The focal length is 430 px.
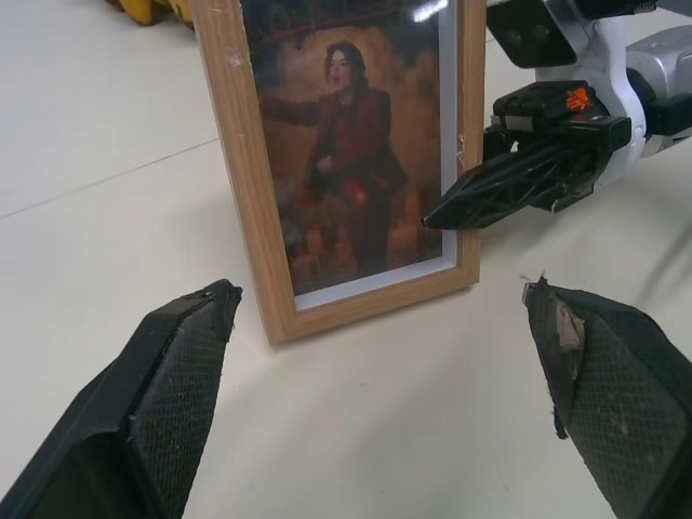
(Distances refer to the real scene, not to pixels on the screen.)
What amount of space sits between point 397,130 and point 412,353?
0.102 metres

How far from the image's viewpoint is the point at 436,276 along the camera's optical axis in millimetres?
215

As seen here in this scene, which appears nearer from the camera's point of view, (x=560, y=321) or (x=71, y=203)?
(x=560, y=321)

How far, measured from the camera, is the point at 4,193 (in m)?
0.260

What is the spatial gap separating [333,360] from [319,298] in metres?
0.030

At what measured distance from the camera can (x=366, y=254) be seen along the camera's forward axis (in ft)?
0.674

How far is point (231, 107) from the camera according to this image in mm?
156

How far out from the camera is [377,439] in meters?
0.175

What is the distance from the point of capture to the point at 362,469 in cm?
16.8

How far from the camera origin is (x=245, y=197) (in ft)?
0.560

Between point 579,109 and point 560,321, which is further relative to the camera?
point 579,109

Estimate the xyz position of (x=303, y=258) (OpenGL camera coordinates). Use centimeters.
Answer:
(-1.9, 0.1, -19.5)

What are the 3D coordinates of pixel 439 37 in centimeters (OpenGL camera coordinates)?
(3.8, 9.2, -17.3)

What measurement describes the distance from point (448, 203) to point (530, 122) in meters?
0.062

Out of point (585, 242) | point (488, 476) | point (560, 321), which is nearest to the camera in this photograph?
point (560, 321)

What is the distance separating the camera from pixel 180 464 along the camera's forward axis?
7.1 cm

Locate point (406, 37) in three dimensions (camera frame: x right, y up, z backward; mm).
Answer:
(24, 90, -169)

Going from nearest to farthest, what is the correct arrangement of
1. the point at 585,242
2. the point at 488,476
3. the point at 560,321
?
the point at 560,321 → the point at 488,476 → the point at 585,242

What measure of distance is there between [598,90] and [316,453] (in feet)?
0.679

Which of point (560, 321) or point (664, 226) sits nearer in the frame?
point (560, 321)

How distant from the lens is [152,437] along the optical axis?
6.3 centimetres

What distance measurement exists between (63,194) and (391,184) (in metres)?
0.208

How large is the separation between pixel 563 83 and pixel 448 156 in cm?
7.0
